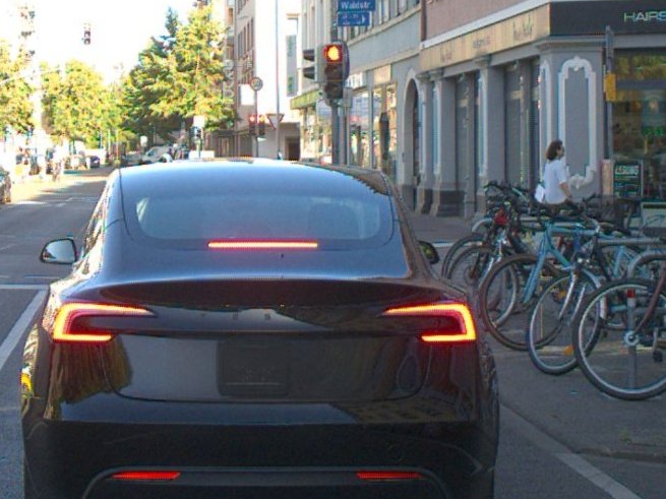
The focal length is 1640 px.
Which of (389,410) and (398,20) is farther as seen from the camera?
(398,20)

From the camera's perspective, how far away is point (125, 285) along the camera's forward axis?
5.72 meters

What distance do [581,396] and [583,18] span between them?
18.0 metres

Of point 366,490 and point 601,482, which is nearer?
point 366,490

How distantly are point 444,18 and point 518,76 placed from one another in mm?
5153

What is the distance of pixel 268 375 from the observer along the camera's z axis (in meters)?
5.77

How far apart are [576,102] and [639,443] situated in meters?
19.3

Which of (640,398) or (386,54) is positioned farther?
(386,54)

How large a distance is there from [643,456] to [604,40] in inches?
770

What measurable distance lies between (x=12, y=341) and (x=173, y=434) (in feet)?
25.2

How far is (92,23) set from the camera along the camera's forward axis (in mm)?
63742

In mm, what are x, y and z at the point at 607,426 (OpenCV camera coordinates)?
(1496, 915, 9209)

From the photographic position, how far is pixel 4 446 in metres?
8.55

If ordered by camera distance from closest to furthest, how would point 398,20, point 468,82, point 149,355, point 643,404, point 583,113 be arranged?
point 149,355
point 643,404
point 583,113
point 468,82
point 398,20

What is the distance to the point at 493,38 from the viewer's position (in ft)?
105

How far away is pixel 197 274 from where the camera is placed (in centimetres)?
578

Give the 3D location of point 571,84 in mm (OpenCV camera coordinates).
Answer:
(3949, -2609, 27503)

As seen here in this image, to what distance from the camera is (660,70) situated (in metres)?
33.0

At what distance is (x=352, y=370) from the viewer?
18.8 ft

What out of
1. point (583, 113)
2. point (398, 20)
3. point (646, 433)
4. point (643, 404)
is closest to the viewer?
point (646, 433)

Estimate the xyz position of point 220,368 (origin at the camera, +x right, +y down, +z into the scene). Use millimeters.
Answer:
(-396, 394, 5753)

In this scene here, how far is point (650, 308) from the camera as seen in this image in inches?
406

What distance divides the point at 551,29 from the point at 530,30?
5.15 feet
